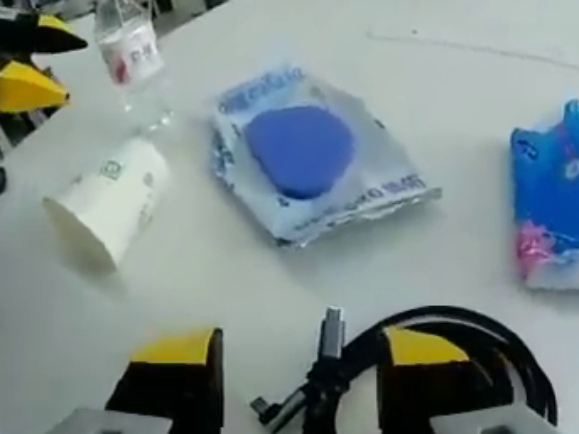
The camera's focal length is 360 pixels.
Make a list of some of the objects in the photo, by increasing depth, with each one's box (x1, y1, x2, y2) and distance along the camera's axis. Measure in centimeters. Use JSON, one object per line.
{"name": "white paper cup", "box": [44, 138, 170, 270], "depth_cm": 19.7}
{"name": "white blue plastic package", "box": [213, 64, 442, 247], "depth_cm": 22.7}
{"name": "purple rounded object", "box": [245, 106, 354, 199], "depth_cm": 26.3}

